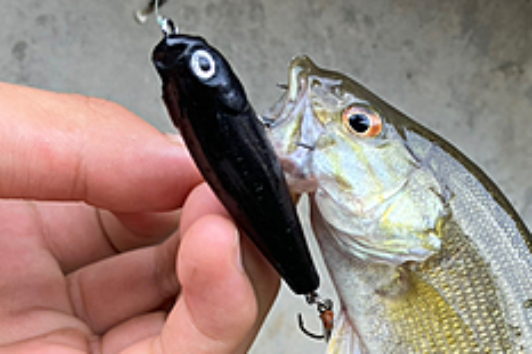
Prompt: what is distance of the surface at (384, 275) to the camera
In centimeters, please. Roughly is fine.
Response: 28 cm

Prompt: what is distance of the black pencil lure at (234, 154) to the camera
In centimeters, please. Roughly is fine.
Response: 26 cm

Prompt: what is distance of the surface at (505, 282) to the camera
In centimeters, please. Roughly is fine.
Response: 29 cm

Prompt: what is distance of the surface at (65, 350) to the camera
In centimeters, please. Roughly is fine.
Response: 30 cm

Prompt: what is distance of the surface at (23, 110) to the camera
In centimeters, please. Roughly is fine.
Response: 29 cm

Prompt: In the actual world, the black pencil lure at (234, 154) is how far from the surface at (505, 282)? In centimeters, please. Roughly is fine.
Response: 7 cm

Prompt: For the log: distance between the surface at (65, 350) and the surface at (384, 275)? In centimeters, please. Roughly is fine.
Response: 8 cm

